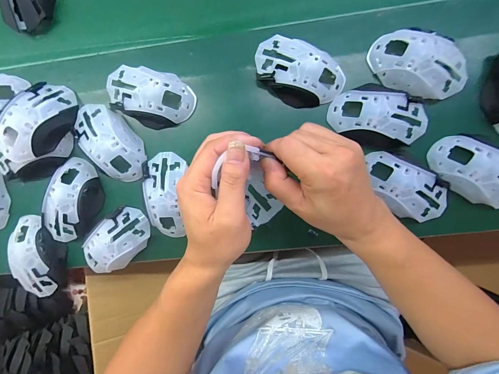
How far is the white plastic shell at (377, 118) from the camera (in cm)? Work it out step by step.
Edge pixels: (326, 116), (428, 121)
Real size ≈ 12.8 cm
Apparent size = √((428 - 326)² + (121 - 116)²) = 102 px
Focal length ≈ 270 px
Distance = focal length × real size / apparent size = 270 × 12.8 / 102 = 33.9 cm
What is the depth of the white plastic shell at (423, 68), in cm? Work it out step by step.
Edge pixels: (370, 46), (467, 78)
Real size ≈ 12.8 cm
Apparent size = √((467 - 370)² + (78 - 46)²) = 102 px
Distance = focal length × real size / apparent size = 270 × 12.8 / 102 = 33.9 cm
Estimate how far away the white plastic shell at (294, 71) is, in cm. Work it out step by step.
Edge pixels: (256, 76), (345, 76)
Real size ≈ 11.5 cm
Apparent size = 345 - 256 = 89 px
Distance = focal length × real size / apparent size = 270 × 11.5 / 89 = 34.9 cm
